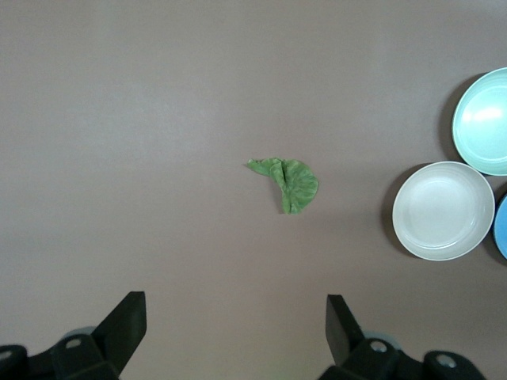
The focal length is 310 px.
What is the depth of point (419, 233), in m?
0.617
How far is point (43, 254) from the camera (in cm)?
64.1
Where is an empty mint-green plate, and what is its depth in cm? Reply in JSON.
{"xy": [485, 119], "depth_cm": 58.0}
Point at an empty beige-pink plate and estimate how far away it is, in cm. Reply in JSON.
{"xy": [444, 210], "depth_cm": 61.0}
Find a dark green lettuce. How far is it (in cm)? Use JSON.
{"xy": [295, 182], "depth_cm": 60.8}
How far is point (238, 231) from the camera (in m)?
0.629
